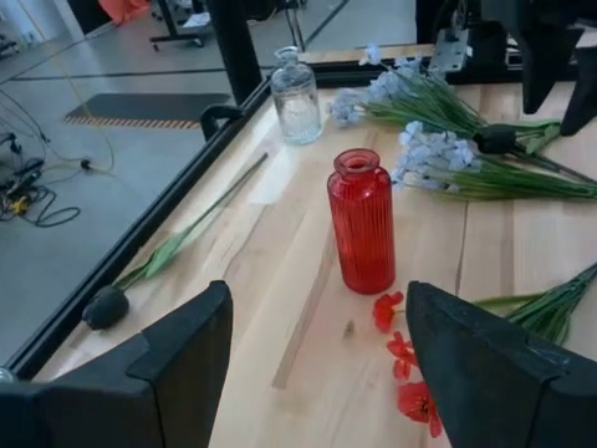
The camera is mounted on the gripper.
the red vase near (362, 222) depth from viewpoint	317 mm
distant one of the point at (449, 64), the point at (514, 194)	the point at (449, 64)
farther of the point at (542, 290) and the point at (228, 196)	the point at (228, 196)
